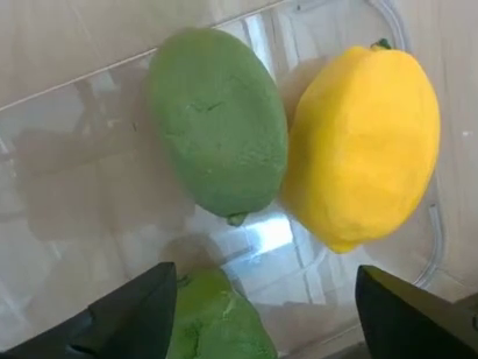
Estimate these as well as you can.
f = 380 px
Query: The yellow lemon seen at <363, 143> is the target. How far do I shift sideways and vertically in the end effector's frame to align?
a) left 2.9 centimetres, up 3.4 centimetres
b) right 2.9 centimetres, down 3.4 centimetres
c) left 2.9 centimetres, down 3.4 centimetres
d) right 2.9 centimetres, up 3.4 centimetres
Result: d) right 2.9 centimetres, up 3.4 centimetres
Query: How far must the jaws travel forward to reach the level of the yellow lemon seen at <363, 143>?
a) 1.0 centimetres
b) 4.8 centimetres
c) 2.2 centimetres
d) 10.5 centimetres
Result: c) 2.2 centimetres
